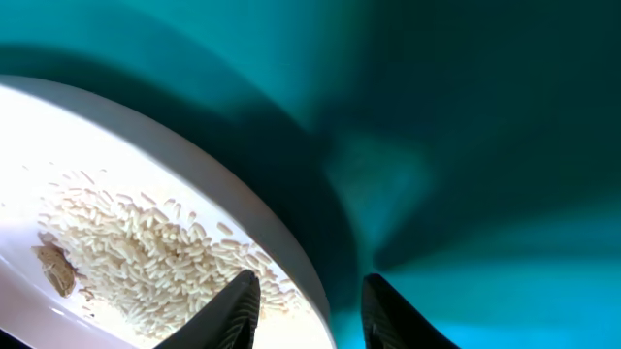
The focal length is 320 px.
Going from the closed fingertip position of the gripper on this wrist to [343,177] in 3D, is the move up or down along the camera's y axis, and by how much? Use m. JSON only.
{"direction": "up", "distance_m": 0.033}

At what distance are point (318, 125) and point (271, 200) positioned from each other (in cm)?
3.0

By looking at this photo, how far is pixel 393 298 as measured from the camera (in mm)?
75

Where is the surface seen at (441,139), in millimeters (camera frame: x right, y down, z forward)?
(31, -9, 75)

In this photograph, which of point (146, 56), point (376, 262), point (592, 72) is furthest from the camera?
point (376, 262)

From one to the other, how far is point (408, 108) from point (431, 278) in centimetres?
6.0

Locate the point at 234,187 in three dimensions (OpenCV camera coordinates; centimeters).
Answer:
(-2.1, 0.3, 8.5)

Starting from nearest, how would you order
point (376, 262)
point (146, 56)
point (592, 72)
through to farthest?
point (592, 72) → point (146, 56) → point (376, 262)

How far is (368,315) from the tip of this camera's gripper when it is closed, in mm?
19

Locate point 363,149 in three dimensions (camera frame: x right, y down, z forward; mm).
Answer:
(13, -7, 82)

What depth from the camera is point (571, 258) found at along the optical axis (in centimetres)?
8.5

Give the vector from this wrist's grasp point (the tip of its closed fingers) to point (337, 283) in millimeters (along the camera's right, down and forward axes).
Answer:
(10, 6, 20)

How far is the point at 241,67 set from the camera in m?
0.076

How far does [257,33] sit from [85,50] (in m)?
0.051

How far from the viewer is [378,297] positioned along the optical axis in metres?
0.077

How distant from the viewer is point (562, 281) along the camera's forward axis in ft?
0.296

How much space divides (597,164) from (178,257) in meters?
0.122

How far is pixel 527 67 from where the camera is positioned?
0.205 ft

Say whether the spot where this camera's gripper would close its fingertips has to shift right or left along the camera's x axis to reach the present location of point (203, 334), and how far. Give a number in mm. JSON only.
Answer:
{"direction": "left", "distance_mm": 19}

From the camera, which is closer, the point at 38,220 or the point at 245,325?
the point at 245,325

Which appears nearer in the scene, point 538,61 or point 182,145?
point 538,61

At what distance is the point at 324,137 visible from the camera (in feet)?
0.269

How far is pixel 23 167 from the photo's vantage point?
0.347ft

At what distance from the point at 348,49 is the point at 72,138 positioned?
0.271 feet

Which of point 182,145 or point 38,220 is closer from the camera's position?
point 182,145

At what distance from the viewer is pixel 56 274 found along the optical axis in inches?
5.32

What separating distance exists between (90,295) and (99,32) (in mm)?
124
